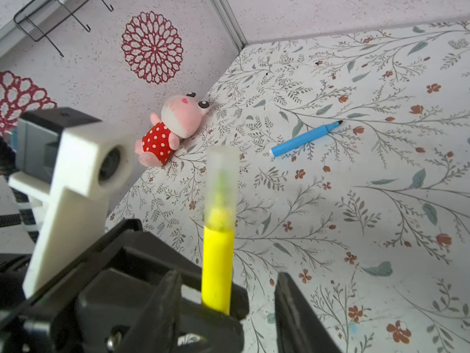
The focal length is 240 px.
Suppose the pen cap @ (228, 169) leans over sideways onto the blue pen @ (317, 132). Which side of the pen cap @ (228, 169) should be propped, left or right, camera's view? Right.
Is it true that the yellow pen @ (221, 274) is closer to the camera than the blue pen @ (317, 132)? Yes.
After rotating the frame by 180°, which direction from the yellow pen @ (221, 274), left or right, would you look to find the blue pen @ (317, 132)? Left.
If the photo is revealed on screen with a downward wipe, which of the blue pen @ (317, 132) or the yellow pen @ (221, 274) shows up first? The blue pen.
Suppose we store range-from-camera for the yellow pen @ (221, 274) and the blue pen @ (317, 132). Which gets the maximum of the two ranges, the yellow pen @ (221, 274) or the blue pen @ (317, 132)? The blue pen.
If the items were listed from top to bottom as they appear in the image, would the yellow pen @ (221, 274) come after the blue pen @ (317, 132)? Yes.
